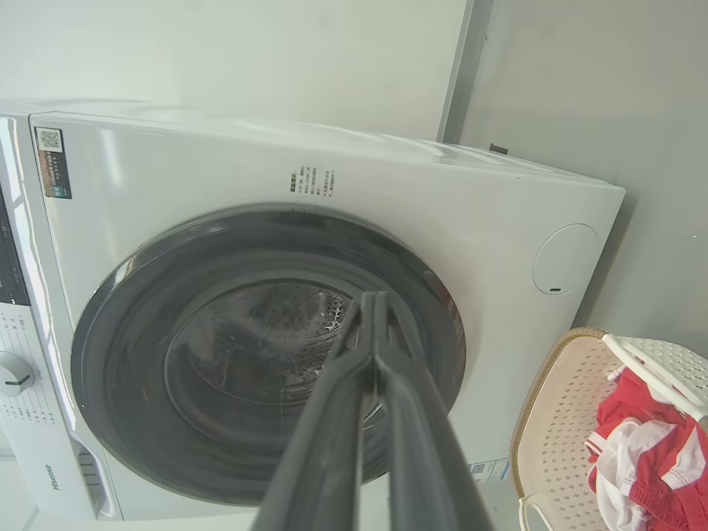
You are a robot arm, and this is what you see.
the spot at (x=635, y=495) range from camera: 33 cm
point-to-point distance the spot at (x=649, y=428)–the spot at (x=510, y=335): 20 cm
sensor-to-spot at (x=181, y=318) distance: 44 cm
